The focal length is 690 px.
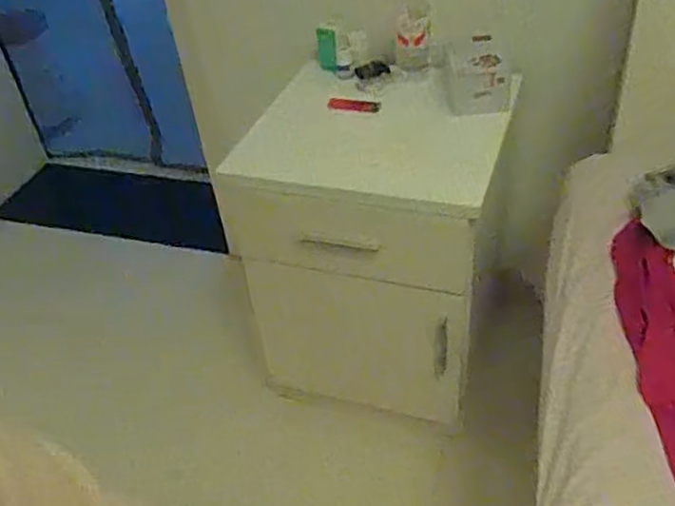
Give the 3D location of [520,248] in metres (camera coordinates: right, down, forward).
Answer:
(0.388, -0.009, 1.458)

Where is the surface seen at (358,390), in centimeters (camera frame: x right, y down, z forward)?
(4.0, 26.0, 130.1)

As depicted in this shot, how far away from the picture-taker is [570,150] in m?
1.358

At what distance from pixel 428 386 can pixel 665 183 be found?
575 millimetres

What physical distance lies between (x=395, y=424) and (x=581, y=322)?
572 mm

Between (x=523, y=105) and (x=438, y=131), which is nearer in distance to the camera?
(x=438, y=131)

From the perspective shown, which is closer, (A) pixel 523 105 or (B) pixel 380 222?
(B) pixel 380 222

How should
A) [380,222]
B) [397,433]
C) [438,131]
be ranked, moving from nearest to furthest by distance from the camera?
[380,222], [438,131], [397,433]

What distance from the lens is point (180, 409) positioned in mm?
1392

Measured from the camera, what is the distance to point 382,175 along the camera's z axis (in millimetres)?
1005

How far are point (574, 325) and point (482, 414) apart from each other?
19.19 inches

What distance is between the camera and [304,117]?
44.53 inches

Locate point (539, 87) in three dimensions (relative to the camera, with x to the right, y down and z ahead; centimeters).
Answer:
(38.2, -31.2, 130.1)

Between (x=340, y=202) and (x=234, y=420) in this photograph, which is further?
(x=234, y=420)

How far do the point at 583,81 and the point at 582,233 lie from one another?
1.558 feet

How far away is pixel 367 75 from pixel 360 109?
8.5cm

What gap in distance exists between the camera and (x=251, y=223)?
103.6cm

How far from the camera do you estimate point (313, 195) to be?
0.973 m

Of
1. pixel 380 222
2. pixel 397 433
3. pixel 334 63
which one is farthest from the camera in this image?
pixel 397 433

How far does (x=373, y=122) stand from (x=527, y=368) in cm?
52.1

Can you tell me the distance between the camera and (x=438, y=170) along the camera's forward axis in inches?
38.72

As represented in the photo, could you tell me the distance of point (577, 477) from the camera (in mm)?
672

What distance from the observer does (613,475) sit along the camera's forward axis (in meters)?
0.660
